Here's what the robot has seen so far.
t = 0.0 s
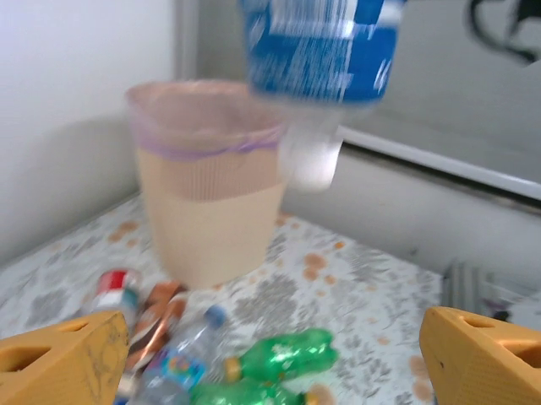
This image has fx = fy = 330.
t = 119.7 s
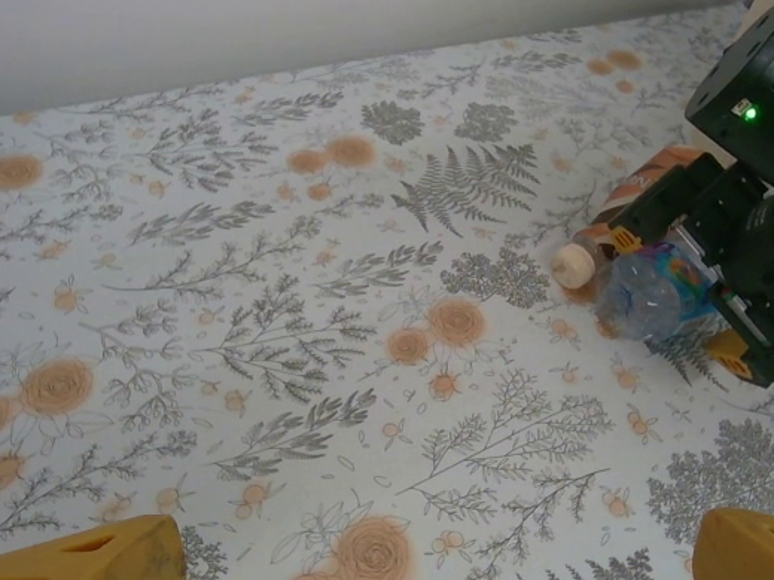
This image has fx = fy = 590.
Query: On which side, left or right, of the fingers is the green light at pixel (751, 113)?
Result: right
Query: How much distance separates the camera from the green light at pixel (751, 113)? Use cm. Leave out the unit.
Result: 24.0
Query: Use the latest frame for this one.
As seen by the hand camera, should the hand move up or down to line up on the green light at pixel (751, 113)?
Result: up
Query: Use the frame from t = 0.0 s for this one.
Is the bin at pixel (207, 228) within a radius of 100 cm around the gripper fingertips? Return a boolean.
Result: True
